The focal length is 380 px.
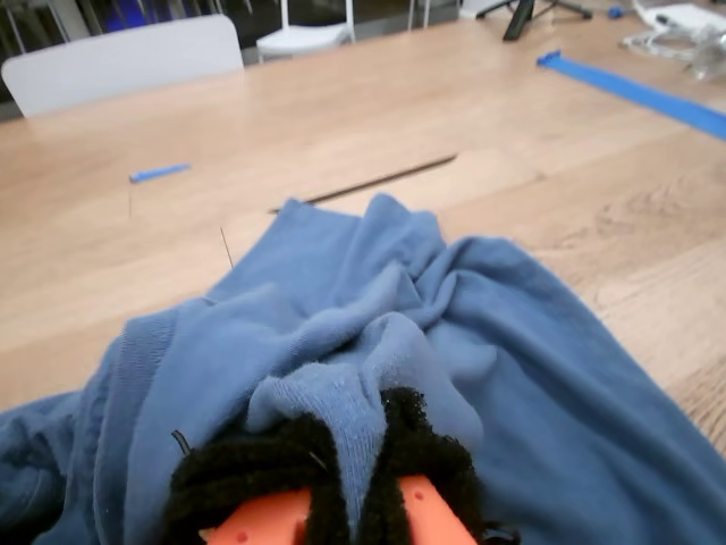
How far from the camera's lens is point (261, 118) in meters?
0.58

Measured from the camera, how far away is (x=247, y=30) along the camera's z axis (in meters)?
3.37

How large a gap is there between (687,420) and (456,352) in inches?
4.42

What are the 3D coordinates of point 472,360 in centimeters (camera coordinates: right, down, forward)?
(8.0, 5.0, 21.8)

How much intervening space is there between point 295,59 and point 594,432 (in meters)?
0.81

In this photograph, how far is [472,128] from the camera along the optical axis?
1.573ft

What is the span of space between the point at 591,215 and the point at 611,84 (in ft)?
1.06

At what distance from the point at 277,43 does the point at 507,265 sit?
2.35 metres

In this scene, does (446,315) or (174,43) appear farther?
(174,43)

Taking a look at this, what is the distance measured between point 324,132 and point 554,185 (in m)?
0.29

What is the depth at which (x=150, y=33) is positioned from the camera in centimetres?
70.5

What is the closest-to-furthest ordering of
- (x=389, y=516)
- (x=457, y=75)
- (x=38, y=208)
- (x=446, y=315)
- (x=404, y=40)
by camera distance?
(x=389, y=516) → (x=446, y=315) → (x=38, y=208) → (x=457, y=75) → (x=404, y=40)

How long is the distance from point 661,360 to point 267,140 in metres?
0.47

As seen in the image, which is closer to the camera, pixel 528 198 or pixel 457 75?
pixel 528 198

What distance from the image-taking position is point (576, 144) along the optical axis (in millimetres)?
423

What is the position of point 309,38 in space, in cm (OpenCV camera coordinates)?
(-12.7, -133.9, 220.9)

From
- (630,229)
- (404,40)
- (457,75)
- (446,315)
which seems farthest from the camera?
(404,40)

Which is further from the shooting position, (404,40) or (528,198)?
(404,40)

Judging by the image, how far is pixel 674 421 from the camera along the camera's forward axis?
18.4cm

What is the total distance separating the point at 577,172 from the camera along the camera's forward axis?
384mm

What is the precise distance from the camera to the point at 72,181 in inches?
19.24

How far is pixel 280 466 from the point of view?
8.2cm

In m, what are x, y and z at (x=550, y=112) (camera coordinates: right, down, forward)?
(0.277, -0.200, 0.486)
